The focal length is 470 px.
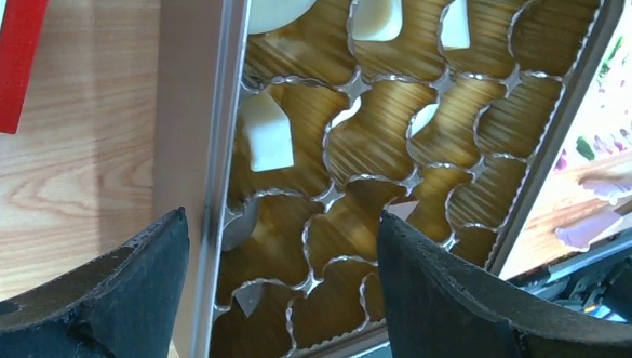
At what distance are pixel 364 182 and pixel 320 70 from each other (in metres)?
0.063

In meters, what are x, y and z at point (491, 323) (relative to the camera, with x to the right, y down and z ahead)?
(0.026, 0.021, 0.071)

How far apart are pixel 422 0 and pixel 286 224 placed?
0.342 feet

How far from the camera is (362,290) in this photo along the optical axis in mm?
227

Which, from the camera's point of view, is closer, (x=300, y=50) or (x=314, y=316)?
(x=300, y=50)

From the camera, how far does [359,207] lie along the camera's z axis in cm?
21.4

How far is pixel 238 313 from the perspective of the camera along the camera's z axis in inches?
7.57

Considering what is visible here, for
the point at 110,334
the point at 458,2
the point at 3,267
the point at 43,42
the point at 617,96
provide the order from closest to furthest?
the point at 110,334
the point at 43,42
the point at 3,267
the point at 458,2
the point at 617,96

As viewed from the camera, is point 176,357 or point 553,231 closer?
point 176,357

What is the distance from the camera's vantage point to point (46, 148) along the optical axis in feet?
0.515

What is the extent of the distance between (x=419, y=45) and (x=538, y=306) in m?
0.126

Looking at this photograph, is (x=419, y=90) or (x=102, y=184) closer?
(x=102, y=184)

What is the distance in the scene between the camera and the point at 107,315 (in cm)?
7.7

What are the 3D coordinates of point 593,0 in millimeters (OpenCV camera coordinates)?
(117, -76, 201)

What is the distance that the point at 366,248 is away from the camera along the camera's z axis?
0.220 metres

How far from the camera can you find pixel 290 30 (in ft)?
0.527

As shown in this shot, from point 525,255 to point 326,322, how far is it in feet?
0.946

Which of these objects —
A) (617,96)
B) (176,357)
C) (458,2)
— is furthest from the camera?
(617,96)

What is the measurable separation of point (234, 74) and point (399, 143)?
10.9 centimetres

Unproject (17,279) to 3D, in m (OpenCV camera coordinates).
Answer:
(-0.117, 0.039, 0.176)

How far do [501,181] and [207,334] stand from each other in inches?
6.75

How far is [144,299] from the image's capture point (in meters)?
0.098

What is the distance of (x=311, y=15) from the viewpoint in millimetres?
159
